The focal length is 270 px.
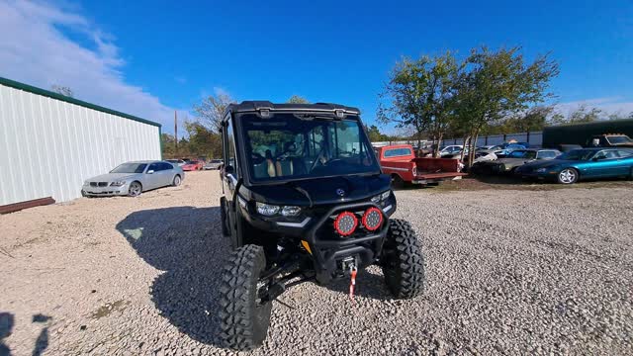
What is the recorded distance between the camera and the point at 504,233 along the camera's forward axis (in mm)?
4891

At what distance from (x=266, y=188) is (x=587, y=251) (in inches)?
192

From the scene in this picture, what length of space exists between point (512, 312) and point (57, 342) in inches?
169

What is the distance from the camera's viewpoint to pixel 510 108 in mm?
12328

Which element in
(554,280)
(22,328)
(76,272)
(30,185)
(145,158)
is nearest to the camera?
(22,328)

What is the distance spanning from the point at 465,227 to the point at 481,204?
273cm

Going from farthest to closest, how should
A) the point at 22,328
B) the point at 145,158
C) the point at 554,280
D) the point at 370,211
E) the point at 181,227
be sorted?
1. the point at 145,158
2. the point at 181,227
3. the point at 554,280
4. the point at 22,328
5. the point at 370,211

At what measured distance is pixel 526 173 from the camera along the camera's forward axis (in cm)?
1071

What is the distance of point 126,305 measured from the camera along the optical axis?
3.02 meters

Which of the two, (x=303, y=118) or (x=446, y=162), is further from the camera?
(x=446, y=162)

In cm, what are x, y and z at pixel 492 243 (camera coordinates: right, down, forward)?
(292, 109, 443)

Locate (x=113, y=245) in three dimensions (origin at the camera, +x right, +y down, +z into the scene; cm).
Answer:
(-383, 128, 501)

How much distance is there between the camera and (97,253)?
4625 mm

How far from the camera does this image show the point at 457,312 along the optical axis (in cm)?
264

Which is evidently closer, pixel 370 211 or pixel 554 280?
pixel 370 211

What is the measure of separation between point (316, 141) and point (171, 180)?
12838 mm

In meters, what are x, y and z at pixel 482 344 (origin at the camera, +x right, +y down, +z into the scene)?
(1.38, 1.39, 2.22)

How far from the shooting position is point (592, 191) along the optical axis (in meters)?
8.51

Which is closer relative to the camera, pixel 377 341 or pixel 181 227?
pixel 377 341

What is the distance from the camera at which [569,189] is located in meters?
9.05

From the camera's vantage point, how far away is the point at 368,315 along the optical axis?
265 cm

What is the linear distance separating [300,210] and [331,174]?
647 millimetres

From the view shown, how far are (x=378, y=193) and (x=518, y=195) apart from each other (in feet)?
28.0
